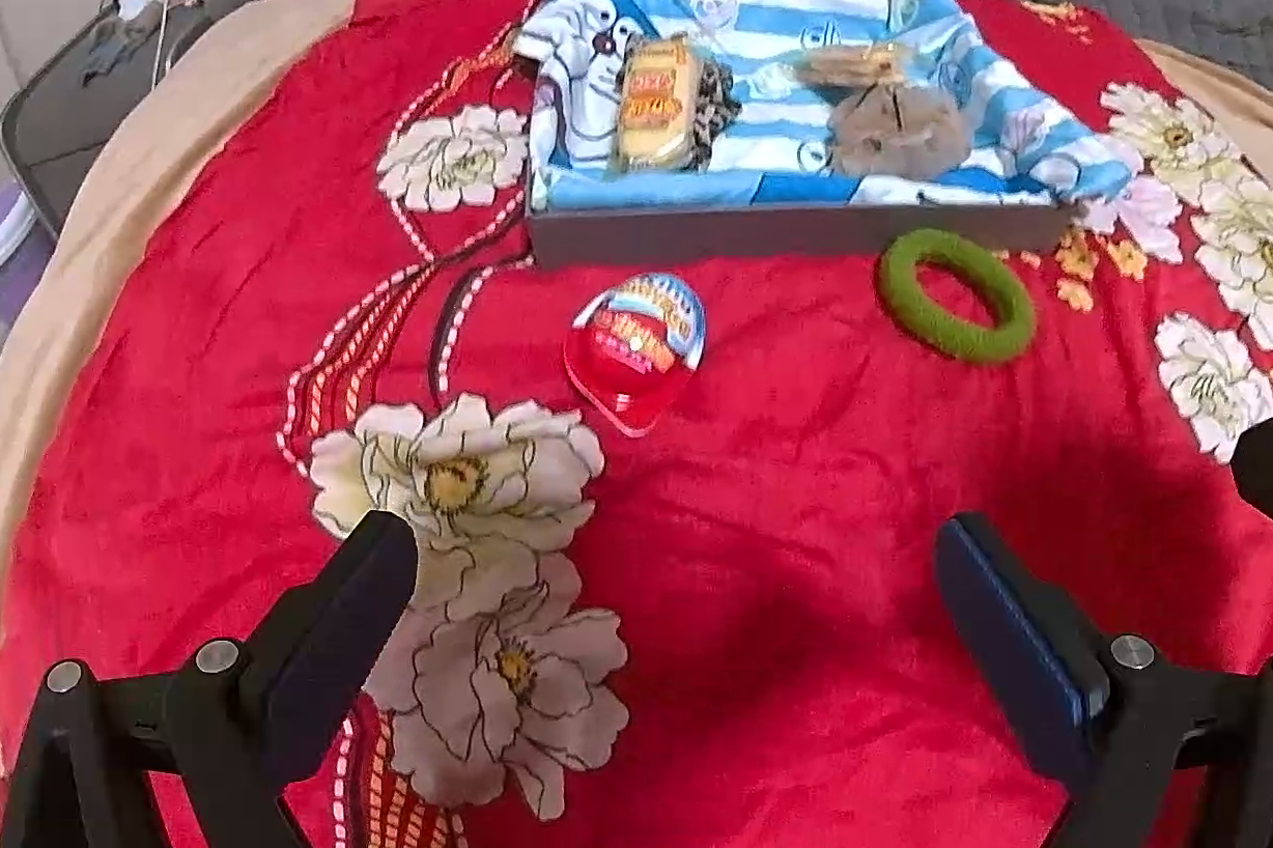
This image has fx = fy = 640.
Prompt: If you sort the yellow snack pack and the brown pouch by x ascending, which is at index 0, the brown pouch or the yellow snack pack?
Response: the yellow snack pack

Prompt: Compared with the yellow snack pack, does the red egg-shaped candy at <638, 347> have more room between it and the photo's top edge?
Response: yes

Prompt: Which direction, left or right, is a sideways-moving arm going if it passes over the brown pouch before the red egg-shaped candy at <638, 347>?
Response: left

